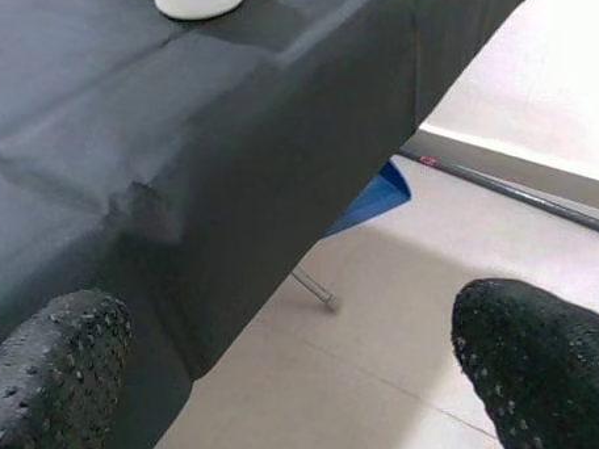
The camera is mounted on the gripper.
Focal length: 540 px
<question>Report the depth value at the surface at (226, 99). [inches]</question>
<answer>Approx. 9.9 in</answer>
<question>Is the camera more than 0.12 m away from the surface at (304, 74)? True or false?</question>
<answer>True</answer>
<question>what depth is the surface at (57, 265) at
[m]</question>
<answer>Approx. 0.185 m</answer>
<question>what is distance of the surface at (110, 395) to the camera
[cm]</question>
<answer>Approx. 8.4 cm</answer>
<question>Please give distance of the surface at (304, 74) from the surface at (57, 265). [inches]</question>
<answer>Approx. 6.2 in</answer>
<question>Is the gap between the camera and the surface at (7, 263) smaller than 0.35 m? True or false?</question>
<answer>True</answer>
